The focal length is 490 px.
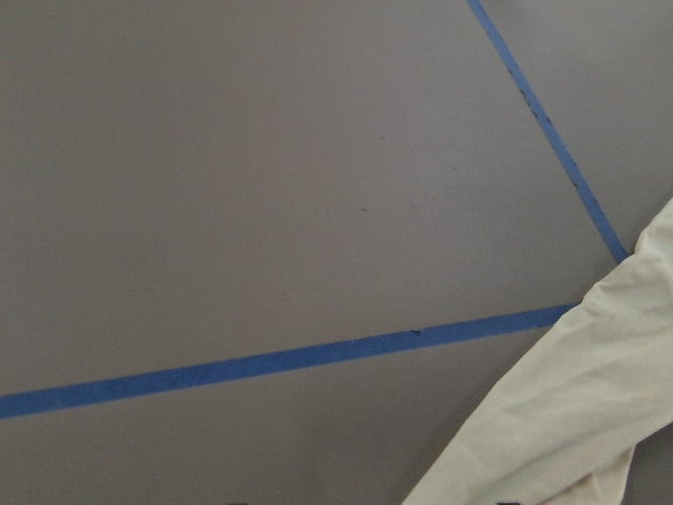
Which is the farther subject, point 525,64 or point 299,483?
point 525,64

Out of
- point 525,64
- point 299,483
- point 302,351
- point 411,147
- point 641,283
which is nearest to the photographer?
point 299,483

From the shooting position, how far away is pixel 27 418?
202 millimetres

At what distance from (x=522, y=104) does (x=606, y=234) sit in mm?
110

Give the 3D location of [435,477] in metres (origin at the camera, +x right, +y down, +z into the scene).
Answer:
(0.041, 0.093, 0.205)

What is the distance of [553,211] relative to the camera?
0.966ft

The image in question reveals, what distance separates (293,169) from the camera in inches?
11.30

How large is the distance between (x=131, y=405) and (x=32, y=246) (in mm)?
99

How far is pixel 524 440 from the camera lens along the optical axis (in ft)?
0.701

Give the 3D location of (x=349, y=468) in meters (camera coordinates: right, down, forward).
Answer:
(0.005, 0.090, 0.207)

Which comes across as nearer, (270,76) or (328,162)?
(328,162)

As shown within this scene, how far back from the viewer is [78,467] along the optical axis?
0.195 meters

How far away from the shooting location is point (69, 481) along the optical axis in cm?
19.2

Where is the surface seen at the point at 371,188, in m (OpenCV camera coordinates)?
(0.020, -0.039, 0.287)

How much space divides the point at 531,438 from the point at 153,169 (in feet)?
0.774

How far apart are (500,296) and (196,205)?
0.171 meters

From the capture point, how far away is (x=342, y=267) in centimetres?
25.7

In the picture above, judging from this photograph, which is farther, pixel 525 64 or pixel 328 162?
pixel 525 64

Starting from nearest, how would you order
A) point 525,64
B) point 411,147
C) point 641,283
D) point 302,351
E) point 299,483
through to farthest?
point 299,483 → point 302,351 → point 641,283 → point 411,147 → point 525,64

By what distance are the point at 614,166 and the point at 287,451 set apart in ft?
0.893

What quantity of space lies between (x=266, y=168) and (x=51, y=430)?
0.549ft

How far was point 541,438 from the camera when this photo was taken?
215mm

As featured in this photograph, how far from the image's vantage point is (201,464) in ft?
0.660
